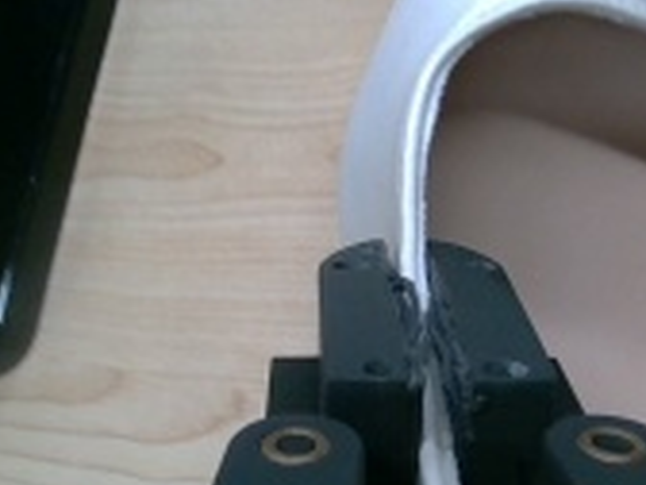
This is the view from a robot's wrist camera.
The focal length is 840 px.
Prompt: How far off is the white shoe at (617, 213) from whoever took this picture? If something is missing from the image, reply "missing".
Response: Roughly 16.7 centimeters.

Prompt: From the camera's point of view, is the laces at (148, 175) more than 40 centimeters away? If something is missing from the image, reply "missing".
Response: missing

